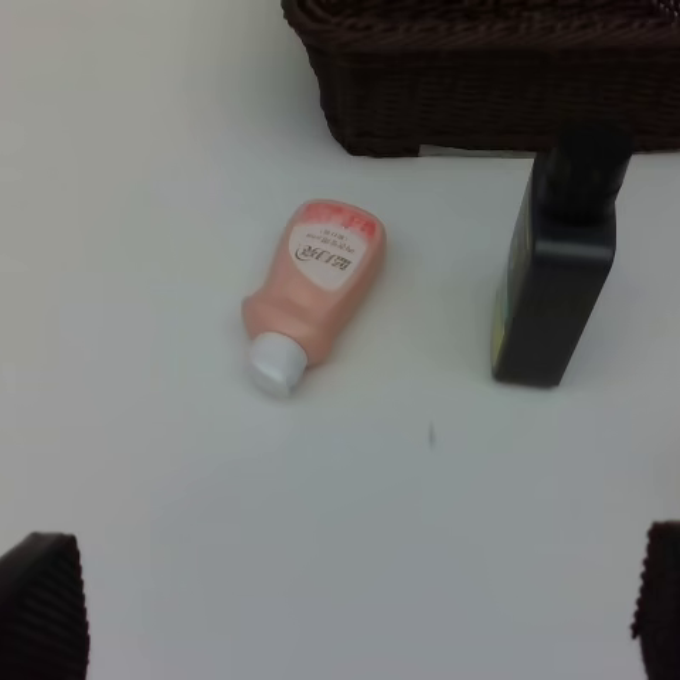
Centering the tool tip on the dark basket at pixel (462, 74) calls for a sideways translation of 6.6 centimeters right.
Seen from the wrist camera, the dark basket sits off the gripper axis vertically, at 2.8 centimeters up.
Along where the gripper points, the separation between its tips and the dark basket is 38.6 centimeters.
